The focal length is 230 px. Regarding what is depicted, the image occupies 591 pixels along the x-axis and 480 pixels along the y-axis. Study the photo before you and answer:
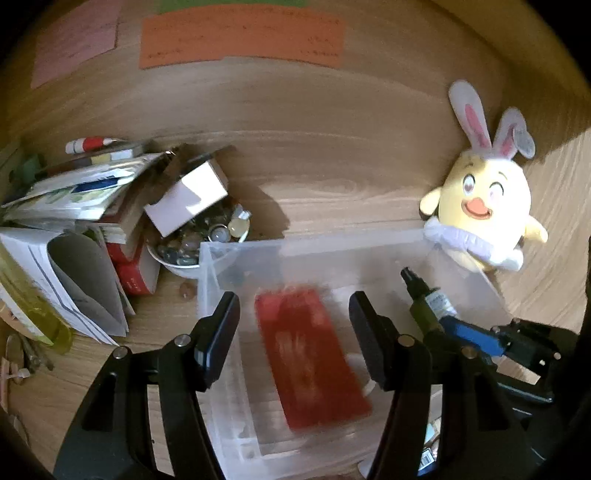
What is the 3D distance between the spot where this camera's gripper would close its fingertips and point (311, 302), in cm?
6.1

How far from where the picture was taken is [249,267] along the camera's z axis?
0.187 metres

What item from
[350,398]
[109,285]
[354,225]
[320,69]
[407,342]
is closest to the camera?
[407,342]

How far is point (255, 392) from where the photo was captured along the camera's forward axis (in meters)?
0.151

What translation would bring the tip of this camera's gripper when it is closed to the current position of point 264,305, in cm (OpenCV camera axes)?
(-2.6, 2.1, 5.3)

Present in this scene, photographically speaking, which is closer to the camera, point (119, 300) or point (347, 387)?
point (347, 387)

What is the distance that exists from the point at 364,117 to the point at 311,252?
17.4 centimetres

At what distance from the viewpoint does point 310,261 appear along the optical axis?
0.660 ft

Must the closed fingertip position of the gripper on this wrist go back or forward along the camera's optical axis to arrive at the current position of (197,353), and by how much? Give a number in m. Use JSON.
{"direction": "back", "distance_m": 0.061}

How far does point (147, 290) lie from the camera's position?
185 mm

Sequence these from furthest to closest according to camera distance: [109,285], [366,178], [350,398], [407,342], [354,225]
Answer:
[354,225]
[366,178]
[109,285]
[350,398]
[407,342]

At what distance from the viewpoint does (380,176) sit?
11.57 inches

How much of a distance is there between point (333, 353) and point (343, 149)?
0.223 meters

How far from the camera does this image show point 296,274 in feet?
0.687

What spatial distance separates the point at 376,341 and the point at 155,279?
219 millimetres

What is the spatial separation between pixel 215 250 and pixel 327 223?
0.196 m

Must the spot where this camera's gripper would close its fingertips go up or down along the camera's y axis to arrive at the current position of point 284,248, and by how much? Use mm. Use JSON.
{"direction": "up", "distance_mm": 27}

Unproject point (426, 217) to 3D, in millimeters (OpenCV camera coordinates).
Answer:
(229, -37, 349)

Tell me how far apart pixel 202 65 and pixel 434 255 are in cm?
34.5

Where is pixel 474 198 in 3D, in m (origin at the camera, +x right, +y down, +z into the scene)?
(0.239, -0.053, 0.230)

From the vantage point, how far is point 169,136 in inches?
7.73

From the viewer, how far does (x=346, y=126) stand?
0.782 feet

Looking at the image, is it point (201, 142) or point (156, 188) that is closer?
point (156, 188)

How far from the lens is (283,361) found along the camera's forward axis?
0.147 meters

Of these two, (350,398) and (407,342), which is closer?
(407,342)

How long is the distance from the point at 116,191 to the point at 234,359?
0.158 meters

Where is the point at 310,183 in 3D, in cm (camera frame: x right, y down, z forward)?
(2.0, -6.9, 27.9)
